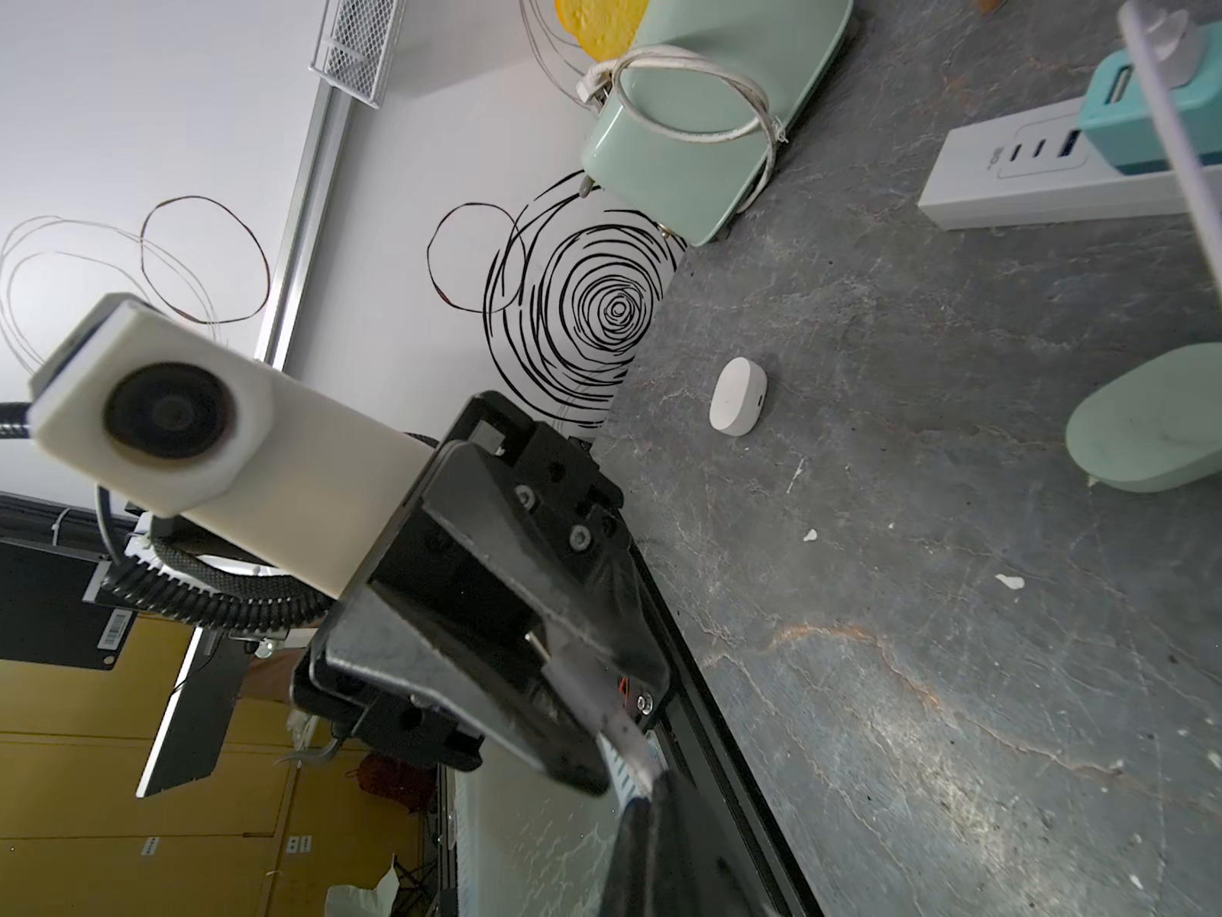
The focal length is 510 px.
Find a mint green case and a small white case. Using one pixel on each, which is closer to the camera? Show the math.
Mint green case: pixel (1170, 422), depth ~ 20.3 cm
Small white case: pixel (738, 395), depth ~ 43.0 cm
Comparison: 20.3 < 43.0
Closer: mint green case
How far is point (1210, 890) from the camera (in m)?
0.168
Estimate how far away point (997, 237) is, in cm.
30.2
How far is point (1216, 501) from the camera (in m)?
0.196
